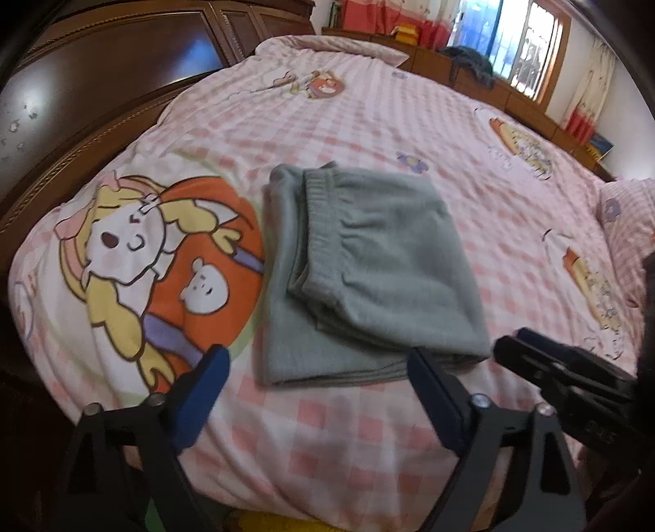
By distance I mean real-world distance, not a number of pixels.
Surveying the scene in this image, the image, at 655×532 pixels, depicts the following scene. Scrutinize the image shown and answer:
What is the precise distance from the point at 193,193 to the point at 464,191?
37.8cm

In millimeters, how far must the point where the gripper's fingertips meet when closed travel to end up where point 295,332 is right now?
20

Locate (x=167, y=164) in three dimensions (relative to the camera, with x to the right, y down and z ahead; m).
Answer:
(-0.179, -0.139, 0.241)

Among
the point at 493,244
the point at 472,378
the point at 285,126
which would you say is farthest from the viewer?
the point at 285,126

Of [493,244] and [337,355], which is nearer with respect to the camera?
[337,355]

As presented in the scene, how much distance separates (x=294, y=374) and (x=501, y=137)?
0.867m

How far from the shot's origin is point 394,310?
0.512 feet

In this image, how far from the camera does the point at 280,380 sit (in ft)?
0.430

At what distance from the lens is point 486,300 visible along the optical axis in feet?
0.652

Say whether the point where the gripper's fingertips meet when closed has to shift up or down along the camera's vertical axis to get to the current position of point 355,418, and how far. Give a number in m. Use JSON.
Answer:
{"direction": "down", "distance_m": 0.051}

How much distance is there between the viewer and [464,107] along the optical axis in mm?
559

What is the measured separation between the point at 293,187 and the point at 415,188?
0.369 ft

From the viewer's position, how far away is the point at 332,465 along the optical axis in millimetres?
119

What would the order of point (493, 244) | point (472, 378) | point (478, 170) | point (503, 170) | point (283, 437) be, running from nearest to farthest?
point (283, 437) → point (472, 378) → point (493, 244) → point (478, 170) → point (503, 170)

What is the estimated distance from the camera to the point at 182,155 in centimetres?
25.2

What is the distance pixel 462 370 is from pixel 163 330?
0.219 meters

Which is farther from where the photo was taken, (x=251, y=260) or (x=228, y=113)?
(x=228, y=113)

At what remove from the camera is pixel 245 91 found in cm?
41.1

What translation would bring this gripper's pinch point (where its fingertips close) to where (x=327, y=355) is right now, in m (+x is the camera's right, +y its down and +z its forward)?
(0.007, 0.010, 0.013)

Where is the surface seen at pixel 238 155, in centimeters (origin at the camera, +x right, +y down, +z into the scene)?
(-9.5, -15.2, 27.1)

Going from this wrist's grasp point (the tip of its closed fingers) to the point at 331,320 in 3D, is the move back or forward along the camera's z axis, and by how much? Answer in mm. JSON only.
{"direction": "forward", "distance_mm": 20}

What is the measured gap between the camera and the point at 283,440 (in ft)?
0.410

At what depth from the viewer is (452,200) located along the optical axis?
302 millimetres

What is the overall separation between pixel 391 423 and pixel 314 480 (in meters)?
0.060

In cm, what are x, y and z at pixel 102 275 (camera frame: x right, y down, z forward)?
(-17.0, -0.3, 14.6)

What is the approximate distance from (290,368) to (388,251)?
0.362ft

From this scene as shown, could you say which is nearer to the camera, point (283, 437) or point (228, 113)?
point (283, 437)
